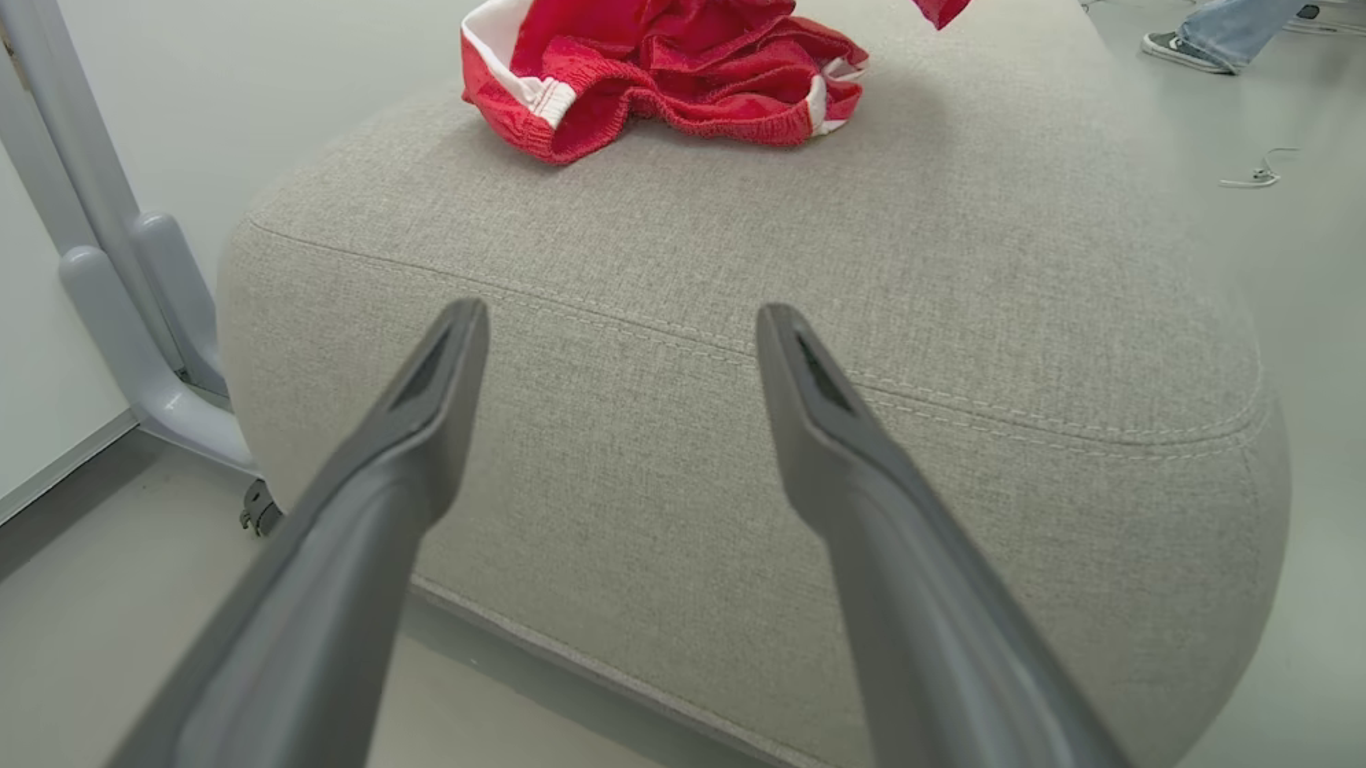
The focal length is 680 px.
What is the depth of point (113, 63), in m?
0.543
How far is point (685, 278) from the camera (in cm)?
29.1
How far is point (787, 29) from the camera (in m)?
0.362
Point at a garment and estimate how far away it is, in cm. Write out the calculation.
Location: (647, 29)
Opposite edges: (461, 41), (791, 15)
Apparent span = sqrt((791 - 461)^2 + (41 - 15)^2) = 331 px
True span ≈ 17.9 cm
Depth = focal length * true span / apparent span = 680 * 17.9 / 331 = 36.8 cm
